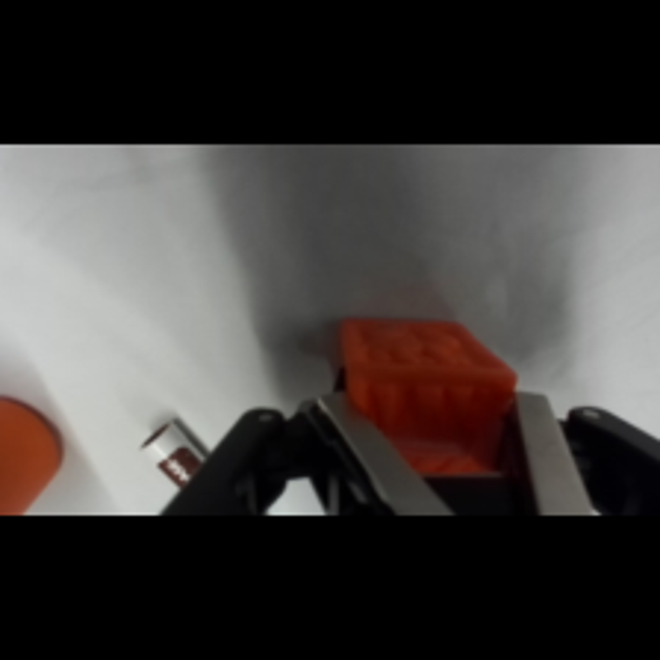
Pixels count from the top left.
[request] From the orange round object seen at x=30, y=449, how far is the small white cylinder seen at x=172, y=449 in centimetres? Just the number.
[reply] 6.7
